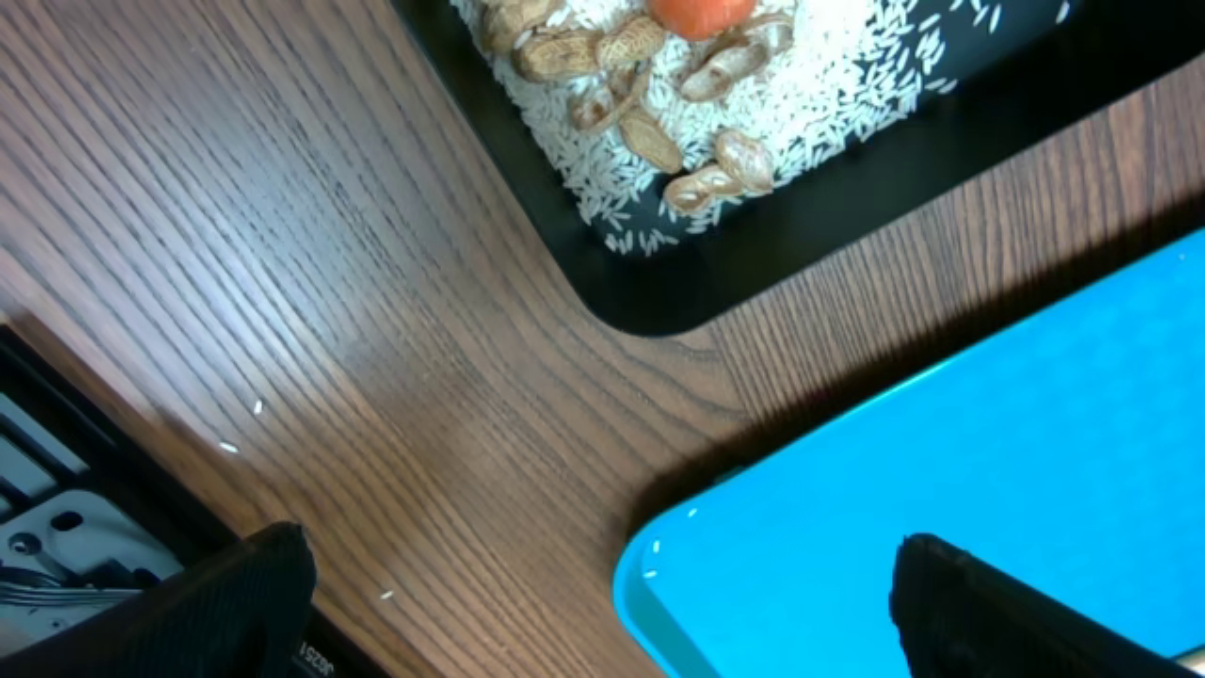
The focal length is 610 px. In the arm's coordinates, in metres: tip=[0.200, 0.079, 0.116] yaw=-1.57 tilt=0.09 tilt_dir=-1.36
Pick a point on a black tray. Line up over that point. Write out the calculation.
Black tray: at (1057, 72)
Where the gripper would land: (569, 287)
Offset right in the image ≈ 0.138 m
Offset up in the image ≈ 0.069 m
Image right, in the arm's axes = (cos(yaw), sin(yaw)) = (cos(-1.57), sin(-1.57)) = (0.001, -1.000)
Image up, in the arm's axes = (-sin(yaw), cos(yaw)) = (1.000, 0.001)
Move = offset right × image right + offset up × image up = 0.138 × (0.001, -1.000) + 0.069 × (1.000, 0.001) = (0.069, -0.138) m
Goal = tip + move = (0.200, 0.079) + (0.069, -0.138) = (0.269, -0.059) m
Length of the move = √(0.069² + (-0.138)²) = 0.154 m
Lined up already (within 0.02 m)? 0.154 ≥ 0.02, so no
